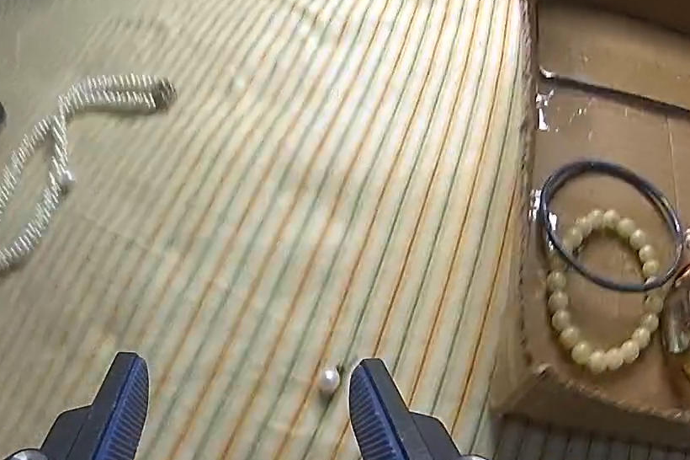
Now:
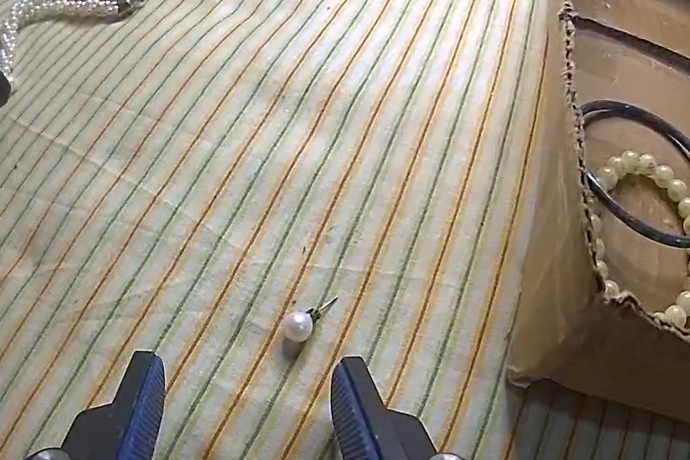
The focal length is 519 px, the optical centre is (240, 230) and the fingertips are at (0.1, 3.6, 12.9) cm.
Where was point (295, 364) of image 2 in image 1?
[328, 408]
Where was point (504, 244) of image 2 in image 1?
[487, 302]
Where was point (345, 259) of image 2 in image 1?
[362, 324]
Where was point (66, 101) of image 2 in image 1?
[123, 196]
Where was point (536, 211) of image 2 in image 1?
[510, 274]
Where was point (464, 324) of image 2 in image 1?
[456, 370]
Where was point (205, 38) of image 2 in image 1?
[235, 131]
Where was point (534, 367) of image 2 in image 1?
[503, 405]
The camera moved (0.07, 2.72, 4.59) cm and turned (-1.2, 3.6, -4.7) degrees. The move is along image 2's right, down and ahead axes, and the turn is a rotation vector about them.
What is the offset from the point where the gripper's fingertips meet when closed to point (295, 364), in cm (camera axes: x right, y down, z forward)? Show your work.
In image 1: (328, 408)
Lens distortion: too large to triangulate
Depth ~ 14.2 cm
Right of the camera = (x - centre x) * depth / focal length = (295 - 240) * 14.2 / 519 = 1.5 cm
Down from the camera = (y - centre y) * depth / focal length = (364 - 230) * 14.2 / 519 = 3.7 cm
From the fingertips = (right, down, depth) - fingertips = (1.5, 3.7, 14.2) - (0.1, 3.6, 12.9) = (1.4, 0.1, 1.3) cm
Would the fingertips close on that exact spot? maybe
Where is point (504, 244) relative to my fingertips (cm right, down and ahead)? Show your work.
In image 1: (487, 302)
Lens distortion: large, but it has little effect on this depth
Corrected for the turn = (487, 302) rotated by (1.2, -3.6, 4.7) degrees = (441, 307)
Parallax in x = 441 - 504 = -63 px
Pixels from centre = 441 - 240 = 201 px
Depth = (focal length * move right - pixels from centre * move ahead) / parallax = (519 * 0.07 - 201 * 4.59) / (-63) = (36.33 - 922.59) / (-63) = -886.26 / (-63) = 14.1 cm
Right of the camera ~ 7.9 cm
Down from the camera ~ 0.4 cm
From the fingertips = (right, down, depth) - fingertips = (7.9, 0.4, 14.1) - (0.1, 3.6, 12.9) = (7.8, -3.2, 1.2) cm
Would the fingertips close on that exact spot? no
